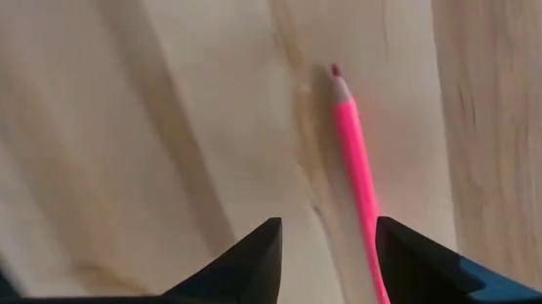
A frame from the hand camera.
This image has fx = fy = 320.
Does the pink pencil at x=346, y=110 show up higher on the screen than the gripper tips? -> yes
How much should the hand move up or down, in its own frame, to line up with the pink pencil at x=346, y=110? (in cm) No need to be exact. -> up: 4
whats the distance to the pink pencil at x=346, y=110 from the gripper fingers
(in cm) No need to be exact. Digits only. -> 4
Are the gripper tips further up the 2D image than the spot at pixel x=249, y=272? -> yes
